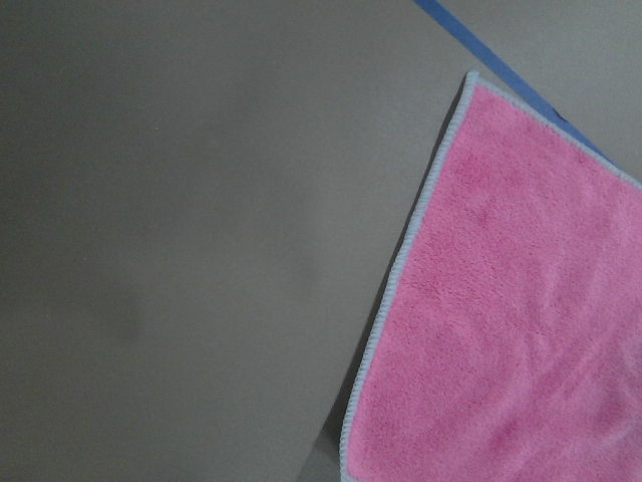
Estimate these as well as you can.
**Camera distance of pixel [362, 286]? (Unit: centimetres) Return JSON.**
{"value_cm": 25.5}

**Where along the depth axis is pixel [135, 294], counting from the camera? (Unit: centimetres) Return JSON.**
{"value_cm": 21.8}

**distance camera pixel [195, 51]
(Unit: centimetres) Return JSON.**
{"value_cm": 22.6}

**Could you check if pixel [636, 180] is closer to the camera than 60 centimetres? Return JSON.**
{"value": true}

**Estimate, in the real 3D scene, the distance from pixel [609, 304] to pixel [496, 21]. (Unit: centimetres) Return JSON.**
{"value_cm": 19.7}

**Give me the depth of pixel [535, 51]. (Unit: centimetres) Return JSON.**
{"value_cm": 29.1}

